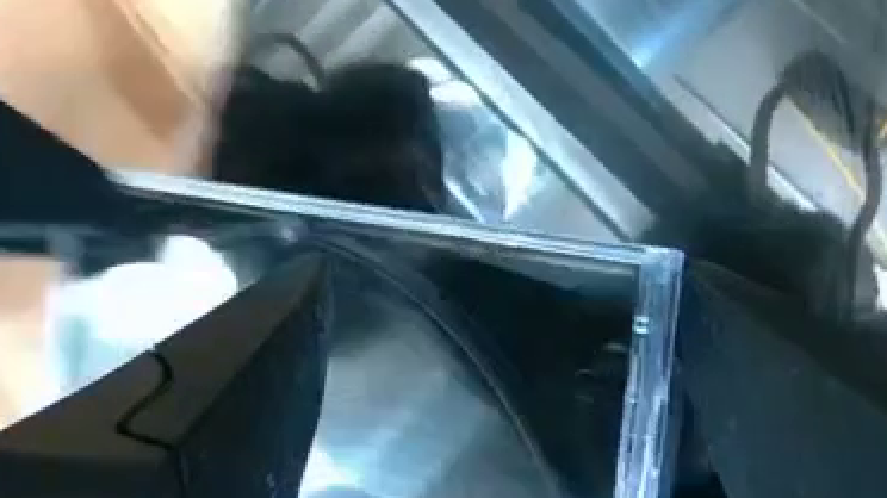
Relative to the hand, does the case at (635, 322) fall on the left or right?
=> right
How much approach distance remains between the fingertips and the case at (635, 322)?
=> approx. 1.0 cm
